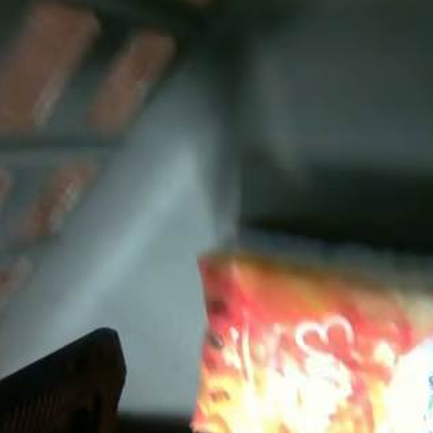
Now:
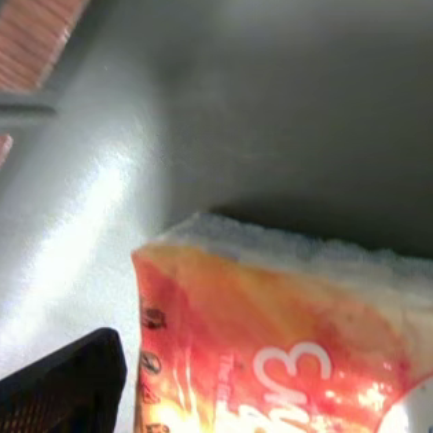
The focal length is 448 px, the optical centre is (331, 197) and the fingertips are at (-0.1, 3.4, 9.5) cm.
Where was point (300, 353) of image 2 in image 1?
[330, 325]
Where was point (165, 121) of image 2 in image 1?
[224, 149]
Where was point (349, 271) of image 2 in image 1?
[362, 264]
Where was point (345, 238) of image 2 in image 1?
[357, 241]
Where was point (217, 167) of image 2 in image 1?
[260, 190]
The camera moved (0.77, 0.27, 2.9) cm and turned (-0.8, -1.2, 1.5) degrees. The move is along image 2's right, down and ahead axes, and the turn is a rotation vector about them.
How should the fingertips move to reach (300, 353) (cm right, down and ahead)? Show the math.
Match in image 1: (330, 325)
Lens distortion: small
With the camera's turn undone = (330, 325) rotated by (0.8, 1.2, -1.5) degrees = (343, 318)
Parallax in x = 343 − 300 = 43 px
Pixels from centre = 343 − 331 = 12 px
Depth = (focal length × move right − pixels from centre × move ahead) ÷ parallax = (448 × 0.77 − 12 × 2.9) ÷ 43 = (344.96 − 34.8) ÷ 43 = 310.16 ÷ 43 = 7.2 cm
Right of the camera = (x − centre x) × depth ÷ focal length = (300 − 331) × 7.2 ÷ 448 = -0.5 cm
Down from the camera = (y − centre y) × depth ÷ focal length = (353 − 197) × 7.2 ÷ 448 = 2.5 cm
Offset = (right, down, depth) − fingertips = (-0.5, 2.5, 7.2) − (-0.1, 3.4, 9.5) = (-0.4, -0.9, -2.3) cm
Between the fingers? maybe
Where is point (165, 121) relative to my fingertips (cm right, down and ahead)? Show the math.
Match in image 1: (224, 149)
Lens distortion: small
With the camera's turn undone = (224, 149) rotated by (0.8, 1.2, -1.5) degrees = (232, 146)
Parallax in x = 232 − 165 = 67 px
Pixels from centre = 232 − 331 = -99 px
Depth = (focal length × move right − pixels from centre × move ahead) ÷ parallax = (448 × 0.77 − (-99) × 2.9) ÷ 67 = (344.96 − (-287.1)) ÷ 67 = 632.06 ÷ 67 = 9.4 cm
Right of the camera = (x − centre x) × depth ÷ focal length = (165 − 331) × 9.4 ÷ 448 = -3.5 cm
Down from the camera = (y − centre y) × depth ÷ focal length = (121 − 197) × 9.4 ÷ 448 = -1.6 cm
Offset = (right, down, depth) − fingertips = (-3.5, -1.6, 9.4) − (-0.1, 3.4, 9.5) = (-3.4, -5.0, -0.1) cm
Between the fingers? no
